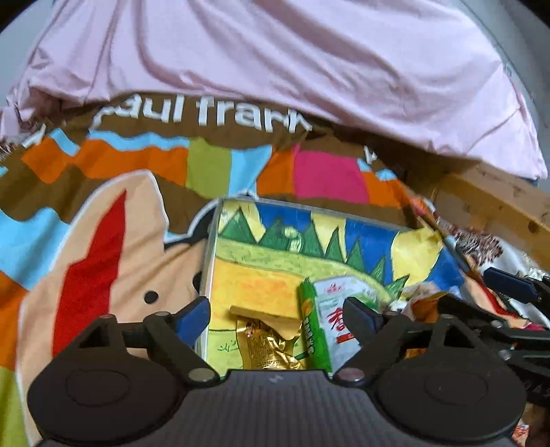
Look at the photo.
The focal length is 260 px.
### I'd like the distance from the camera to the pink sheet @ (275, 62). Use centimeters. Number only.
42.1

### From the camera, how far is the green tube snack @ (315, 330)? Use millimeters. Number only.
218

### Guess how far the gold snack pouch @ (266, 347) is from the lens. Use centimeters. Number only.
20.1

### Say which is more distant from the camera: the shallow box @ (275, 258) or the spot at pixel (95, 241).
shallow box @ (275, 258)

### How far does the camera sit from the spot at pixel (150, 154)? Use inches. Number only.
11.0

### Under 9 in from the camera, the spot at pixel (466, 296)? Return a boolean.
false

